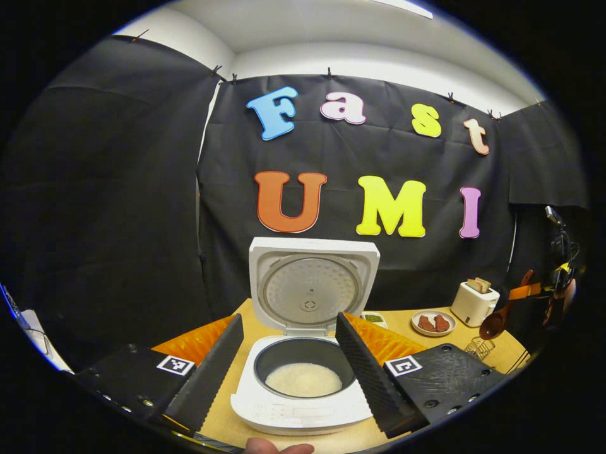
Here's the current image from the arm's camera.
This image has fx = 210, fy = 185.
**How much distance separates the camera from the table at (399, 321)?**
628 millimetres

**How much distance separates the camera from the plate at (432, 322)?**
565 millimetres

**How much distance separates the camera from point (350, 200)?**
862 millimetres

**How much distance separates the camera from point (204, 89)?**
715 millimetres

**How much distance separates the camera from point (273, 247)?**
318 millimetres

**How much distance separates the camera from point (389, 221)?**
853 millimetres

